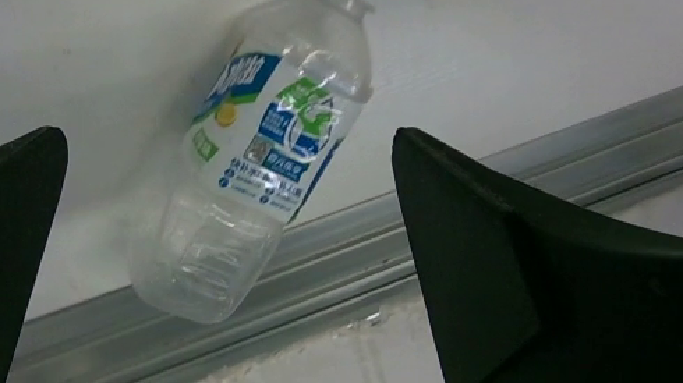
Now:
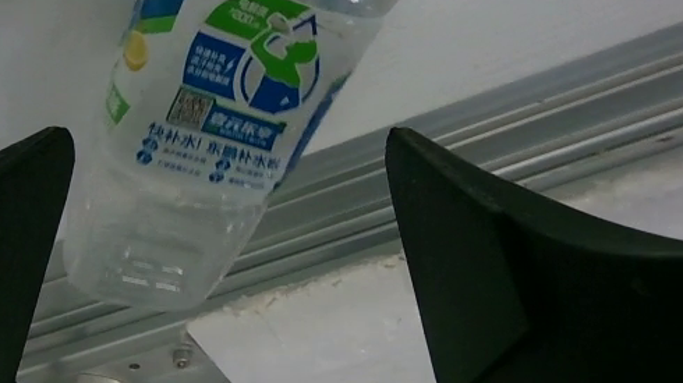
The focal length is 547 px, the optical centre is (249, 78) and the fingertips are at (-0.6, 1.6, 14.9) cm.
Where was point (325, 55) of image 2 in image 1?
[334, 122]
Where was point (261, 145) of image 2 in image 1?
[293, 178]
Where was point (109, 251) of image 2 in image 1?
[177, 262]
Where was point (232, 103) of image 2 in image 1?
[282, 148]
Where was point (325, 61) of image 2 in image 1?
[334, 127]
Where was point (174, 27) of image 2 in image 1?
[257, 99]
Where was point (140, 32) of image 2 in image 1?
[231, 104]
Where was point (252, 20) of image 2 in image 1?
[301, 97]
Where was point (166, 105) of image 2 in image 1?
[244, 146]
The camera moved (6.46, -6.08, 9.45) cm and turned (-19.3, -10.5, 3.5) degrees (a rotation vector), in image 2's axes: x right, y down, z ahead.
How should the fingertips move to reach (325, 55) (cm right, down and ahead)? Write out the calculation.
Match in image 1: (334, 122)
Lens distortion: small
Corrected for the turn = (334, 122) rotated by (19.3, 10.5, -3.5) degrees = (443, -78)
Shift in y = -78 - 55 = -133 px
Pixels from centre = -78 - 78 = -156 px
Depth = (focal length × move down - pixels from centre × move ahead) / shift = (547 × (-6.08) - (-156) × 9.45) / (-133) = (-3325.76 - (-1474.2)) / (-133) = -1851.56 / (-133) = 13.9 cm
Right of the camera = (x - centre x) × depth / focal length = (325 - 249) × 13.9 / 547 = 1.9 cm
Down from the camera = (y - centre y) × depth / focal length = (55 - 78) × 13.9 / 547 = -0.6 cm
Offset = (right, down, depth) - fingertips = (1.9, -0.6, 13.9) - (-0.6, 1.6, 14.9) = (2.5, -2.2, -1.0) cm
Between the fingers? no
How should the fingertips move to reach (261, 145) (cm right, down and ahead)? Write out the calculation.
Match in image 1: (293, 178)
Lens distortion: small
Corrected for the turn = (293, 178) rotated by (19.3, 10.5, -3.5) degrees = (398, -14)
Shift in y = -14 - 145 = -159 px
Pixels from centre = -14 - 78 = -92 px
Depth = (focal length × move down - pixels from centre × move ahead) / shift = (547 × (-6.08) - (-92) × 9.45) / (-159) = (-3325.76 - (-869.4)) / (-159) = -2456.36 / (-159) = 15.4 cm
Right of the camera = (x - centre x) × depth / focal length = (261 - 249) × 15.4 / 547 = 0.3 cm
Down from the camera = (y - centre y) × depth / focal length = (145 - 78) × 15.4 / 547 = 1.9 cm
Offset = (right, down, depth) - fingertips = (0.3, 1.9, 15.4) - (-0.6, 1.6, 14.9) = (0.9, 0.3, 0.5) cm
Between the fingers? yes
